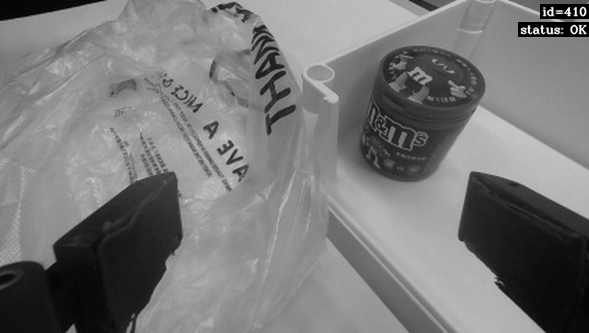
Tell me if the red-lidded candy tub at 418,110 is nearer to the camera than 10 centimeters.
no
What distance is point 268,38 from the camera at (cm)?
about 25.2 centimeters
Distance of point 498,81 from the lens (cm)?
about 26.2 centimeters
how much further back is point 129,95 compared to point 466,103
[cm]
about 10.4 centimeters
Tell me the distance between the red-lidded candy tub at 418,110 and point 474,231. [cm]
about 10.3 centimeters
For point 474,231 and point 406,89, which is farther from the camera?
point 406,89
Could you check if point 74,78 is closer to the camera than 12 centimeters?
no
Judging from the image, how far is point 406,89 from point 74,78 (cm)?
about 24.3 centimeters
